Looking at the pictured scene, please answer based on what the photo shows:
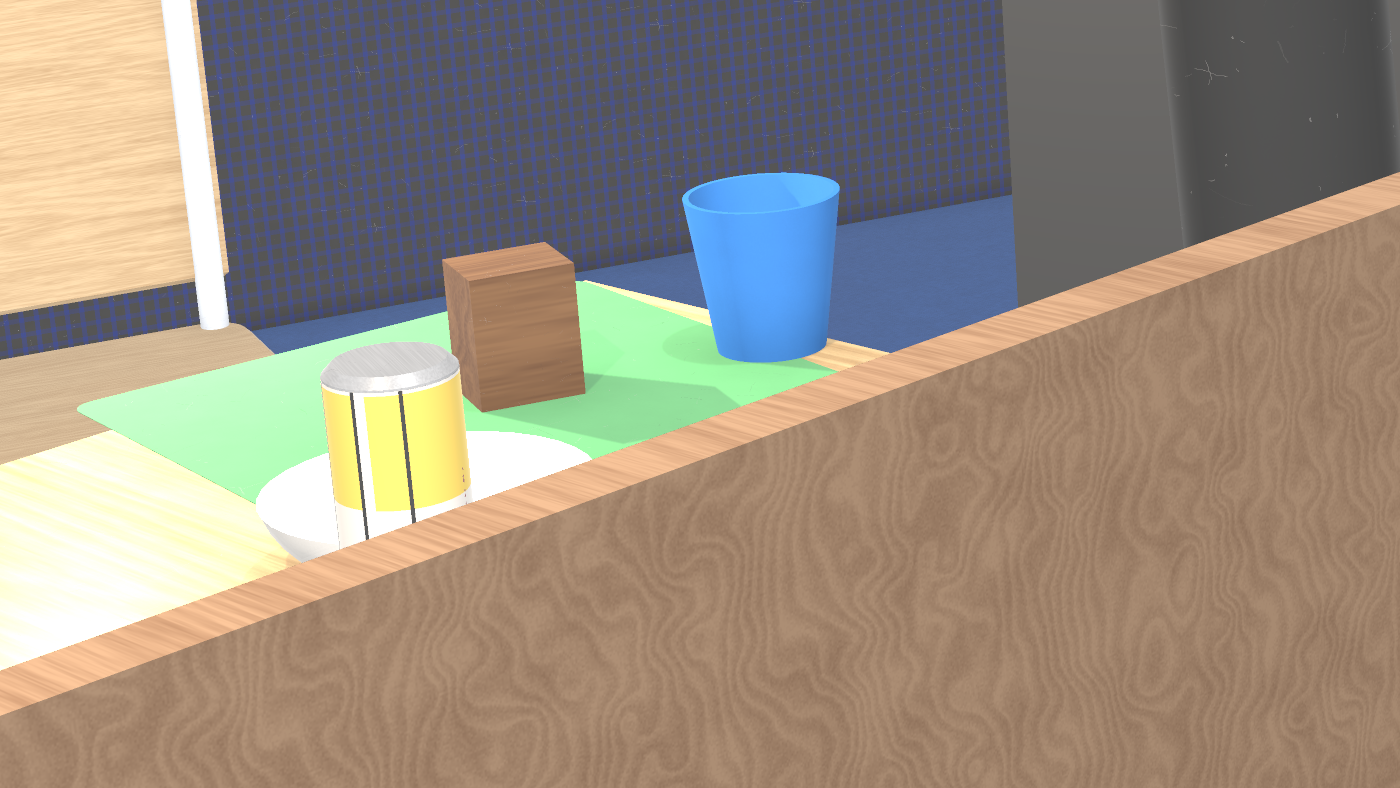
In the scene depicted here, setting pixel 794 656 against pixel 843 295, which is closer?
pixel 794 656

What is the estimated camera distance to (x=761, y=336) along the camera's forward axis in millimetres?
1794

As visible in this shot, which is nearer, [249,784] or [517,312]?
[249,784]

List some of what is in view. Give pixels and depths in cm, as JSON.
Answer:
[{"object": "block", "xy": [514, 326], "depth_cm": 175.3}]

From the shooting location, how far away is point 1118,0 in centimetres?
209.6

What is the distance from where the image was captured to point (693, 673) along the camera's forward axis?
2.619 feet

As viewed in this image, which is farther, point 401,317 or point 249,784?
point 401,317

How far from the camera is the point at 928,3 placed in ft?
17.94

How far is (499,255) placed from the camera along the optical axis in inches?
70.00

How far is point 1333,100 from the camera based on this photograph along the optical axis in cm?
126.5

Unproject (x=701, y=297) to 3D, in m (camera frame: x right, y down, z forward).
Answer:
(0.002, -0.137, 5.197)

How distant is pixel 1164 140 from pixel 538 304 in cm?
49.7

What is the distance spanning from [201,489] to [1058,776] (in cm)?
85.6

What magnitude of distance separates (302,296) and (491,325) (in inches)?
138.17

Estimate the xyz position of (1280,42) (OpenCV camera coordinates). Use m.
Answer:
(0.200, -0.121, 1.259)

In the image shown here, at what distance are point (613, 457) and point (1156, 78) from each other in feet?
4.39

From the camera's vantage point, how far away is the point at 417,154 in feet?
17.17

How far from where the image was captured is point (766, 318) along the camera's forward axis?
1.79m
